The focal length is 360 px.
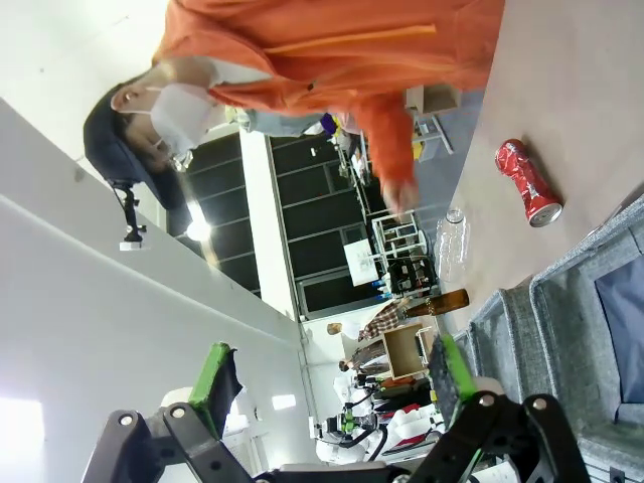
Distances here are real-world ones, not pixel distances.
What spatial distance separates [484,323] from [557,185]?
38.2 cm

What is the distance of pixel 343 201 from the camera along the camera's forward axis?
5821mm

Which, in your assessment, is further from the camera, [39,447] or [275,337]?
[275,337]

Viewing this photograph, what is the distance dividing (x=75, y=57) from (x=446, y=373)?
661.2 cm

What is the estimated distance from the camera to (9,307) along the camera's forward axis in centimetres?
117.2

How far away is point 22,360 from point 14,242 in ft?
1.81

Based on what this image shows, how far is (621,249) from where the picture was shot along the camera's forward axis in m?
0.29

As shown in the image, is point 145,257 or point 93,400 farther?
point 145,257

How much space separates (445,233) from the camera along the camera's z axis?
105.6cm

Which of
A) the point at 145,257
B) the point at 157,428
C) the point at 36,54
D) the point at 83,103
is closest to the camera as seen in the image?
the point at 157,428

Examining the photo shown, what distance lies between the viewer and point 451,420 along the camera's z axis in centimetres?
10.4

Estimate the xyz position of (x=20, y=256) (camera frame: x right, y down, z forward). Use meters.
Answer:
(-1.430, 0.039, 1.303)

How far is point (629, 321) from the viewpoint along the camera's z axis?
290mm

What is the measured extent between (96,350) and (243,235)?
4.27 m

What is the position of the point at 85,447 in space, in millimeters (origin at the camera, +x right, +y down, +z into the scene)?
(-1176, 987, 1335)

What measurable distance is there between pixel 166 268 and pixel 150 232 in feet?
1.00

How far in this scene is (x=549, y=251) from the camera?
0.47m

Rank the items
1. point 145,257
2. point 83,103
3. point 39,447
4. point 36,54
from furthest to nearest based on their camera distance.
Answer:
point 83,103, point 36,54, point 145,257, point 39,447

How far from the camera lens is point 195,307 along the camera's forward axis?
2.96m

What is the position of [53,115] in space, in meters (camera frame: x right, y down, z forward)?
(-3.799, -1.877, 3.910)

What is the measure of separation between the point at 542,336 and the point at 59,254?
2.05 m

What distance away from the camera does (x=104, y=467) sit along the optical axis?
0.07 metres

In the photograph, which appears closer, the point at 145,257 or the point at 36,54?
the point at 145,257
